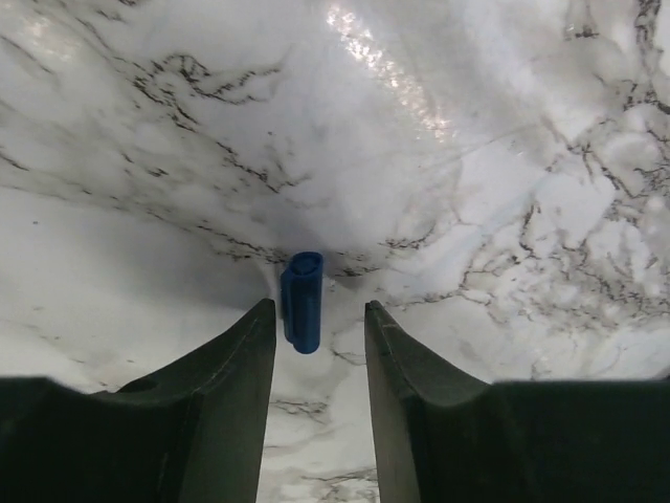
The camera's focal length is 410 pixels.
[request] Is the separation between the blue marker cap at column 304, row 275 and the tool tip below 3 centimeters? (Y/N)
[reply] Y
